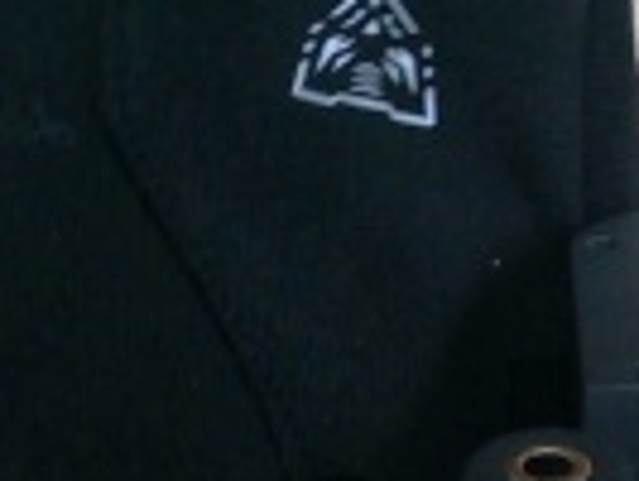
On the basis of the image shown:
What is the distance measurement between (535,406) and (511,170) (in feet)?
0.08

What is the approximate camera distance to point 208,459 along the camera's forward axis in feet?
0.31

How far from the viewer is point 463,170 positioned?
4.09 inches

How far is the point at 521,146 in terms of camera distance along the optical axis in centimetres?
10.5

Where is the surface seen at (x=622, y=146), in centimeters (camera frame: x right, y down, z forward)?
(3.2, -1.0, 10.7)

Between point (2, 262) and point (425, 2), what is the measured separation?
1.89 inches

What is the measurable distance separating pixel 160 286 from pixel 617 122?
0.161 ft

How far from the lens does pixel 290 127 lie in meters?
0.10

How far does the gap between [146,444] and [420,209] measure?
3.2 centimetres

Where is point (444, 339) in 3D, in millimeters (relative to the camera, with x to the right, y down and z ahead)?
(12, 9, 98)

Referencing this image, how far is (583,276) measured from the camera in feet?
0.30

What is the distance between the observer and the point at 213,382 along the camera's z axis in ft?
0.32

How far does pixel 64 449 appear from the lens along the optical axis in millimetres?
96

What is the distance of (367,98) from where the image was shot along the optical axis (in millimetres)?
106

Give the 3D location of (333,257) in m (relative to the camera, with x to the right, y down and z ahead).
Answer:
(0.002, 0.002, 0.100)

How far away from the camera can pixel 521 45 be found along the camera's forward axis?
109mm

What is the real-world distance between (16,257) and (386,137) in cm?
3.5
